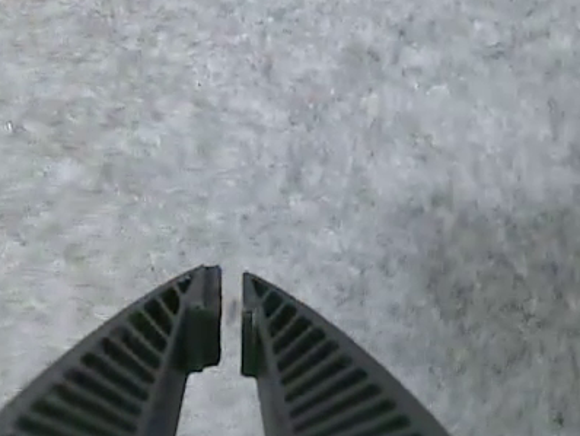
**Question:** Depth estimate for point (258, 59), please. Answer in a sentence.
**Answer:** In camera coordinates, point (258, 59) has a depth of 267 millimeters.

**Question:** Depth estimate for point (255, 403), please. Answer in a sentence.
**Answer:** In camera coordinates, point (255, 403) has a depth of 227 millimeters.

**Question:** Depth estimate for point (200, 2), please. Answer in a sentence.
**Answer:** In camera coordinates, point (200, 2) has a depth of 277 millimeters.

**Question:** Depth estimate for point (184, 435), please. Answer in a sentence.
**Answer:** In camera coordinates, point (184, 435) has a depth of 226 millimeters.

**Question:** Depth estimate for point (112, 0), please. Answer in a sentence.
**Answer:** In camera coordinates, point (112, 0) has a depth of 281 millimeters.

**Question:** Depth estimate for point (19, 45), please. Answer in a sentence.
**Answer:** In camera coordinates, point (19, 45) has a depth of 277 millimeters.

